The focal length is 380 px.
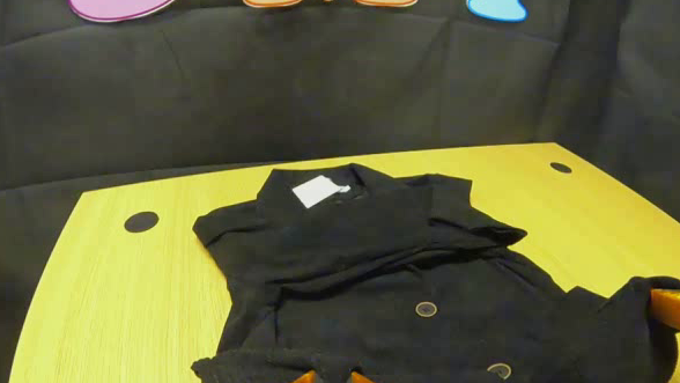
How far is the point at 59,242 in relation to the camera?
1.285 ft

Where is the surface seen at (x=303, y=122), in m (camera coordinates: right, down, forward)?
(-0.074, -0.163, 0.740)

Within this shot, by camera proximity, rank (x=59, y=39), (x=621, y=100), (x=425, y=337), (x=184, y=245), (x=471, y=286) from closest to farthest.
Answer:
(x=425, y=337), (x=471, y=286), (x=184, y=245), (x=59, y=39), (x=621, y=100)

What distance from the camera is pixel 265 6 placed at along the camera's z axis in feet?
1.990

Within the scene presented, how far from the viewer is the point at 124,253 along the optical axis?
15.16 inches

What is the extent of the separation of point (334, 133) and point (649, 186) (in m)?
0.817

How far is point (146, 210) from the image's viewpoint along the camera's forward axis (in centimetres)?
48.0

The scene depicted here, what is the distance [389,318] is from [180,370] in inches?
7.68

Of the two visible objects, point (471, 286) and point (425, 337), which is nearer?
point (425, 337)

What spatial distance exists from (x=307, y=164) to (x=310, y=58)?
24.5 centimetres

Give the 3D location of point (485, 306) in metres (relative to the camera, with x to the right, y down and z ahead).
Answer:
(0.145, 0.127, 0.327)

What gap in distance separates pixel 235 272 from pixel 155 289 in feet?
0.309

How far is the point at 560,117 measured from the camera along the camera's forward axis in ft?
2.514

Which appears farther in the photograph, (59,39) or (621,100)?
(621,100)

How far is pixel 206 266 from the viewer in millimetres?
378

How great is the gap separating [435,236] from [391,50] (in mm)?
501

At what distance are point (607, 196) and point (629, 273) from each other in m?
0.279

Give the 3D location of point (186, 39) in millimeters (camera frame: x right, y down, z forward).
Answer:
(-290, -336, 605)

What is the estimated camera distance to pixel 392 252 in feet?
1.193

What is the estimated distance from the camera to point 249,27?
0.623 meters

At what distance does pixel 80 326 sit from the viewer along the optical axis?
0.275 m

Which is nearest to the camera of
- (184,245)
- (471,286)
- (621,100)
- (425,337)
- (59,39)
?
(425,337)

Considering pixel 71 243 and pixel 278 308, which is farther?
pixel 71 243
